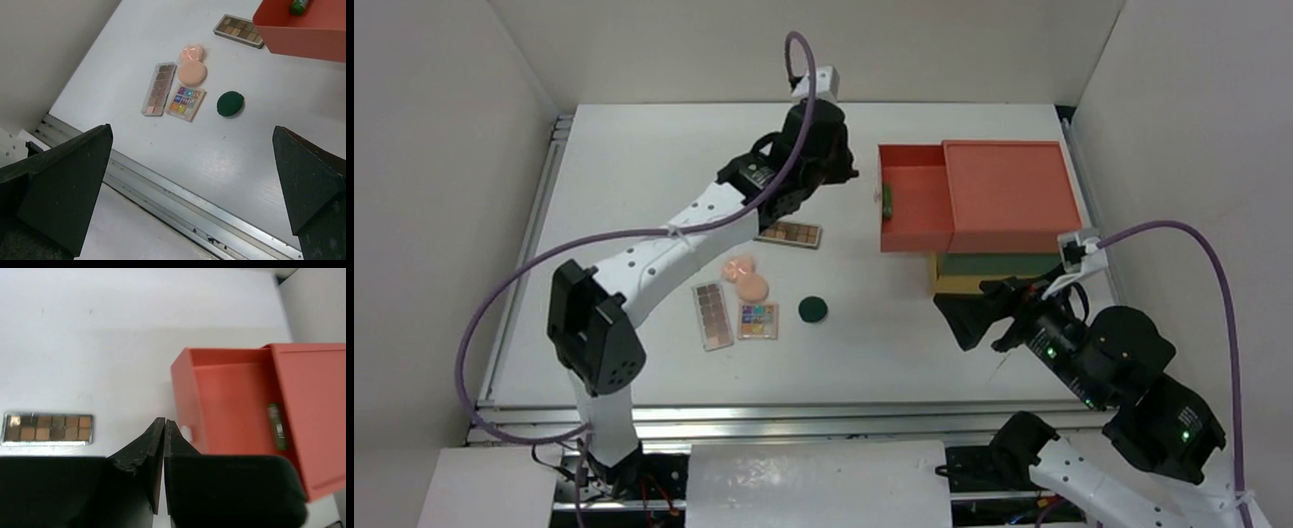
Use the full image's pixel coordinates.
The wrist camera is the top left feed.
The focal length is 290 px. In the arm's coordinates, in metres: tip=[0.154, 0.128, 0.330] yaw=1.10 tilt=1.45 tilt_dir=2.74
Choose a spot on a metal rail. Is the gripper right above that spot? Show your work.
Metal rail: at (203, 210)
Where the gripper would land: (308, 220)
Gap right in the picture ≈ -0.162 m
Gap up in the picture ≈ 0.025 m
Picture right, in the arm's axes = (cos(yaw), sin(yaw)) = (cos(1.10), sin(1.10)) = (0.454, 0.891)
Picture up, in the arm's axes = (-sin(yaw), cos(yaw)) = (-0.891, 0.454)
Move = gap right * picture right + gap up * picture up = -0.162 * (0.454, 0.891) + 0.025 * (-0.891, 0.454) = (-0.096, -0.133) m
Goal = tip + move = (0.154, 0.128) + (-0.096, -0.133) = (0.058, -0.005) m
Length of the move = sqrt((-0.096)^2 + (-0.133)^2) = 0.164 m
Lined up (within 0.02 m)? 0.164 >= 0.02, so no
